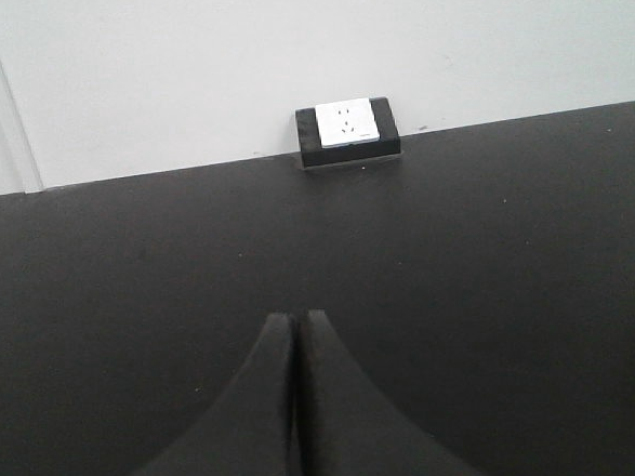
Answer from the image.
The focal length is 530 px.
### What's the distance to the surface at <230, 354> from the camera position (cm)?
around 41.5 cm

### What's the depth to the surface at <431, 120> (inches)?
around 34.3 in

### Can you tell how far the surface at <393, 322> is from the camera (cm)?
around 42.7 cm

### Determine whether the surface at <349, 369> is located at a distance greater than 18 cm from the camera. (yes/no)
no

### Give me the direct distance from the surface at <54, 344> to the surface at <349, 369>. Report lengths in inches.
around 17.1 in

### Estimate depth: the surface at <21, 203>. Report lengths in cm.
around 79.5 cm

